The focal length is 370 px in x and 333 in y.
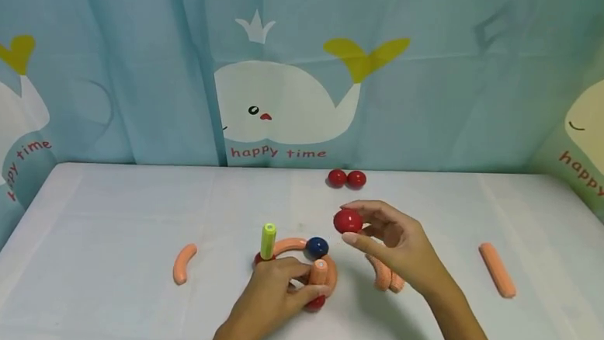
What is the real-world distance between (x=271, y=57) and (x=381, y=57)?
0.160 metres

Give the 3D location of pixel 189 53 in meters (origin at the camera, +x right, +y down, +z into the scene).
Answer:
(-0.170, -0.198, 0.530)

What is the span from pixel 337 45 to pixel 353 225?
26.7cm

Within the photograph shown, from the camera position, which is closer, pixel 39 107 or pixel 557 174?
pixel 39 107

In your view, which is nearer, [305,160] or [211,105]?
[211,105]

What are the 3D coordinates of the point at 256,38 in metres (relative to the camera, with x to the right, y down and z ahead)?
(-0.059, -0.197, 0.478)

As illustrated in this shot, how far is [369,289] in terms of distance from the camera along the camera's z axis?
59.8cm

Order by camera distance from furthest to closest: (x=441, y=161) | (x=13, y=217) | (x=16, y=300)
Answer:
(x=441, y=161), (x=13, y=217), (x=16, y=300)

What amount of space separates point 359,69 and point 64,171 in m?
0.604

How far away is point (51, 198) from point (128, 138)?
0.188 meters

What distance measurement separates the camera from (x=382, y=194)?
2.474 feet

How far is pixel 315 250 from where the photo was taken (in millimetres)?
616

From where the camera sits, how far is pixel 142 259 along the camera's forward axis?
22.78 inches

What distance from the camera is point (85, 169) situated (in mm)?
694

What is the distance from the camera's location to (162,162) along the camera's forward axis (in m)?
0.724

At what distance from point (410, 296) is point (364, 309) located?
74 millimetres

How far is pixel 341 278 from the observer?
60.2 cm

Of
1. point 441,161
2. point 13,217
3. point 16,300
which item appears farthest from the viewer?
point 441,161

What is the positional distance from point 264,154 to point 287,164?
0.054 metres

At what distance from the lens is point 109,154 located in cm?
70.5

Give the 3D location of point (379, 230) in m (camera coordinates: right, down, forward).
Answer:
(0.100, 0.089, 0.540)

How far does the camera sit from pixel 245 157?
0.726 m
